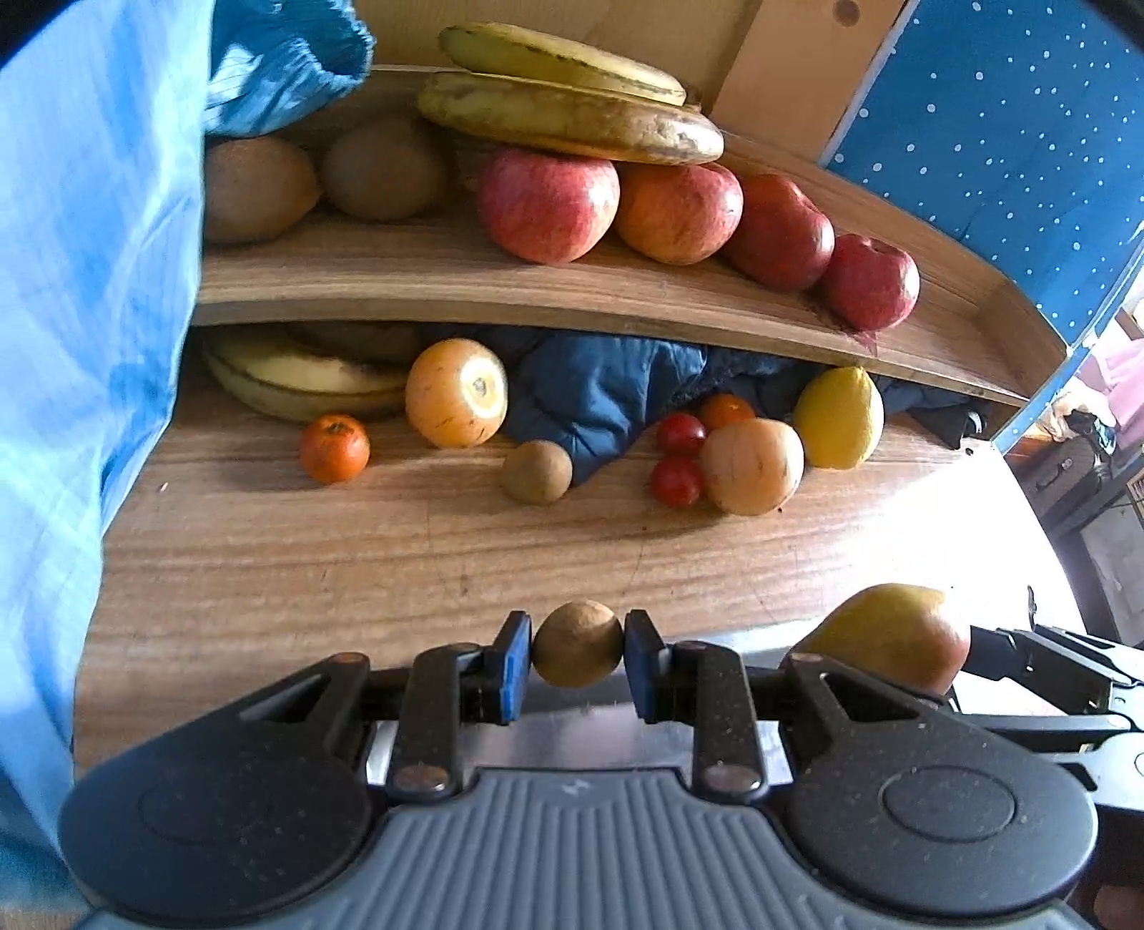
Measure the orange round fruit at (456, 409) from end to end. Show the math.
Actual size ≈ 4.7 cm
Opposite edges: (456, 338), (456, 448)
Size in the image = 448 - 338 = 110 px
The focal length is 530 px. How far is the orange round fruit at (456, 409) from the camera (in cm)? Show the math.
Distance = focal length × actual size / size in the image = 530 × 4.7 / 110 = 22.6 cm
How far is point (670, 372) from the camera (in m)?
0.25
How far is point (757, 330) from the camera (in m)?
0.25
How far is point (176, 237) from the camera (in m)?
0.13
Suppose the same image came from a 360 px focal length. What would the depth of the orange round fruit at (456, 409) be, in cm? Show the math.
Distance = focal length × actual size / size in the image = 360 × 4.7 / 110 = 15.4 cm
